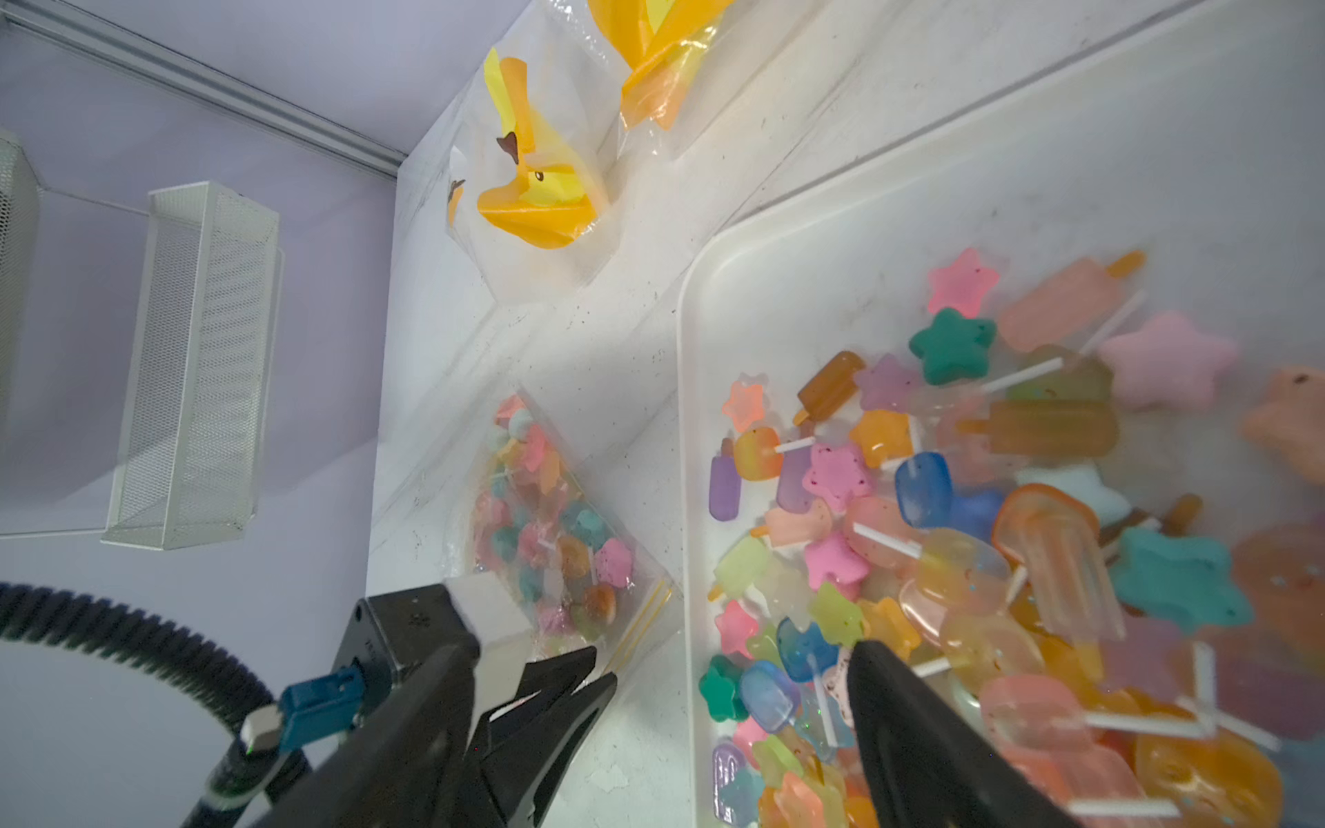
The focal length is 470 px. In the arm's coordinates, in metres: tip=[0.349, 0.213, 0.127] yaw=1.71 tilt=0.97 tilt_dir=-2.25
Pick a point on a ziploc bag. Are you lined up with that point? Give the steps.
Ziploc bag: at (595, 593)
Where the gripper would land if it went straight down: (846, 602)
Offset right in the image ≈ -0.147 m
Offset up in the image ≈ -0.018 m
Image right, in the arm's axes = (cos(yaw), sin(yaw)) = (cos(1.71), sin(1.71)) = (-0.139, 0.990)
Image up, in the arm's axes = (-sin(yaw), cos(yaw)) = (-0.990, -0.139)
Move = offset right * image right + offset up * image up = -0.147 * (-0.139, 0.990) + (-0.018) * (-0.990, -0.139) = (0.038, -0.143) m
Target = tip + move = (0.349, 0.213) + (0.038, -0.143) = (0.387, 0.070) m
Length of the move = sqrt(0.038^2 + (-0.143)^2) = 0.148 m
Lined up (within 0.02 m)? 0.148 >= 0.02, so no
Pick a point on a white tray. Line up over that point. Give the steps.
White tray: at (1156, 150)
Where the gripper would land if it went straight down: (846, 602)
Offset right in the image ≈ 0.089 m
Offset up in the image ≈ 0.120 m
Image right, in the arm's axes = (cos(yaw), sin(yaw)) = (cos(1.71), sin(1.71)) = (-0.139, 0.990)
Image up, in the arm's axes = (-sin(yaw), cos(yaw)) = (-0.990, -0.139)
Move = offset right * image right + offset up * image up = 0.089 * (-0.139, 0.990) + 0.120 * (-0.990, -0.139) = (-0.131, 0.071) m
Target = tip + move = (0.349, 0.213) + (-0.131, 0.071) = (0.218, 0.284) m
Length of the move = sqrt((-0.131)^2 + 0.071^2) = 0.149 m
Lined up to begin with (within 0.02 m)? 0.149 >= 0.02, so no
